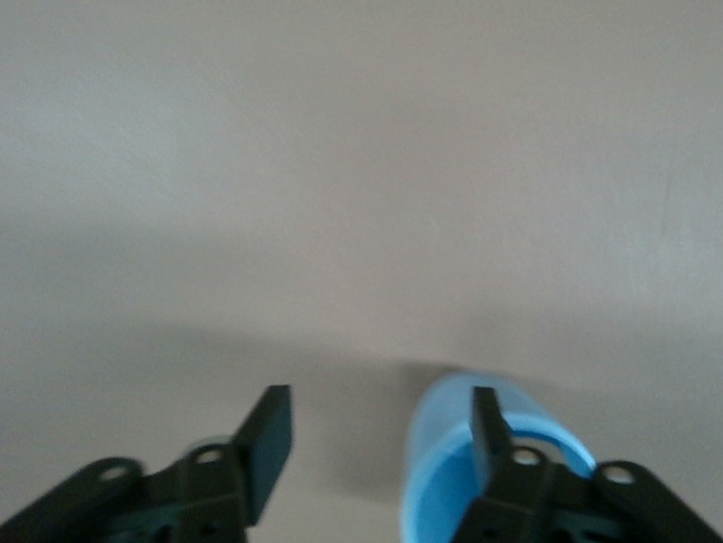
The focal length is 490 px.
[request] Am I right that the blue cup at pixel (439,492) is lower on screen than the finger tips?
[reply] Yes.
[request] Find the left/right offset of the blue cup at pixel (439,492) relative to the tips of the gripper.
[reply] Right by 22 millimetres.
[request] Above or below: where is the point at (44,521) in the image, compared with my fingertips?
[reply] Below.
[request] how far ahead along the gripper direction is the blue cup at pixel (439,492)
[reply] About 29 millimetres.
